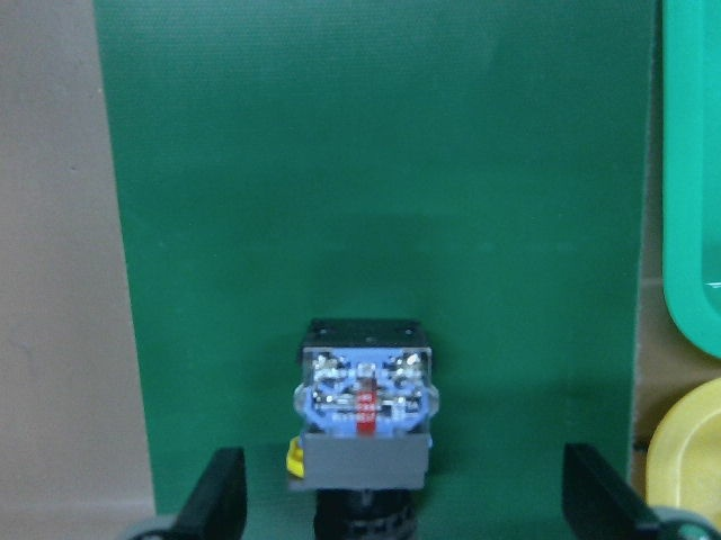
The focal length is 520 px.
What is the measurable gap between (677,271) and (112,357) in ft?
0.762

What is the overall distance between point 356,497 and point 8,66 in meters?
0.212

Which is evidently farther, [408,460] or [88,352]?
[88,352]

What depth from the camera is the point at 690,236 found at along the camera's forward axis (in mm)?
190

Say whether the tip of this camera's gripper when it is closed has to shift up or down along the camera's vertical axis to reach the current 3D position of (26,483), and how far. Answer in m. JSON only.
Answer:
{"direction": "down", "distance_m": 0.040}

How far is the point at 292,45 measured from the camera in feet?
0.457

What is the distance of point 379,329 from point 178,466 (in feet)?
0.251

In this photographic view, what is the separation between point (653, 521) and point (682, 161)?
132 millimetres

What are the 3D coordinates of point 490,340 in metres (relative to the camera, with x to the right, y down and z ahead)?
(0.036, 0.022, 0.153)

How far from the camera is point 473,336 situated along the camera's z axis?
0.153 metres

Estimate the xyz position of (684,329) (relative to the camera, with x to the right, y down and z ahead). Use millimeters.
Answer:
(119, 24, 195)

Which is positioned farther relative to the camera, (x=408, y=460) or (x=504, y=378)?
(x=504, y=378)

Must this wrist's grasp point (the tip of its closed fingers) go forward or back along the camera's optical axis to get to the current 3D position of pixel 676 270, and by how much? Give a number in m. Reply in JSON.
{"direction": "forward", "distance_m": 0.032}

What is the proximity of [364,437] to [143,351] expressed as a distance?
0.071m

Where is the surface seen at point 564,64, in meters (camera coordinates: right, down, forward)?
(0.053, -0.055, 0.140)

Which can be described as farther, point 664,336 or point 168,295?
point 664,336

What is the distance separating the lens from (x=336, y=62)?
0.140 metres

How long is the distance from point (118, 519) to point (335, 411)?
17.5 centimetres

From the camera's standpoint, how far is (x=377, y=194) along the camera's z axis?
0.146 meters

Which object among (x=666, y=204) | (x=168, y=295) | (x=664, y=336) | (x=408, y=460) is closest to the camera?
(x=408, y=460)

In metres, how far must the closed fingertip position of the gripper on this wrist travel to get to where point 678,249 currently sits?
0.127

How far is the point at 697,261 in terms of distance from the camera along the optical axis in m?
0.192

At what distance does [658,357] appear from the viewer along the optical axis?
22.6 centimetres

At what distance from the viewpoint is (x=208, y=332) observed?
0.499ft

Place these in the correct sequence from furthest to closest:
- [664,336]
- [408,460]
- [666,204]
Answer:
[664,336], [666,204], [408,460]

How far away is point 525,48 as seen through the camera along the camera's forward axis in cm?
14.0

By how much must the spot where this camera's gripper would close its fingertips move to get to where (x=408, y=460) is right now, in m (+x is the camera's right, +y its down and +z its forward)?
(-0.001, -0.012, -0.031)
